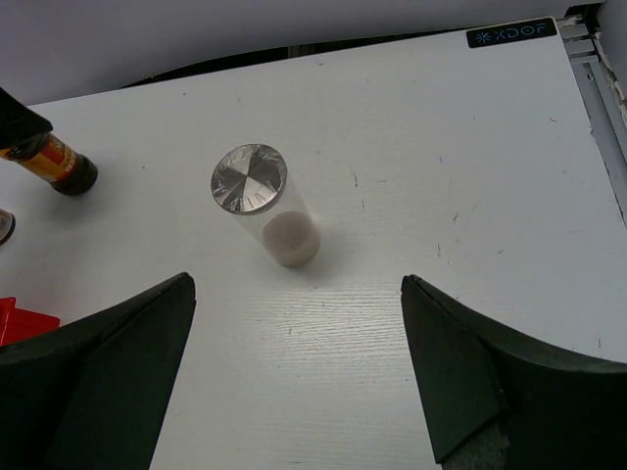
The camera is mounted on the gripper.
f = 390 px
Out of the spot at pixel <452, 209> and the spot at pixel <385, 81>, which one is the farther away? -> the spot at pixel <385, 81>
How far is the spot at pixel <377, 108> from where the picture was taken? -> 51.4 cm
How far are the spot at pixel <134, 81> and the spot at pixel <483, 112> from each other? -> 58.0 cm
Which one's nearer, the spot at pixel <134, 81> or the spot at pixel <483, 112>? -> the spot at pixel <483, 112>
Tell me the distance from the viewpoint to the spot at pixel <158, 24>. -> 58.1 cm
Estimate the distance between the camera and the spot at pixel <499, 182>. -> 43.7 cm
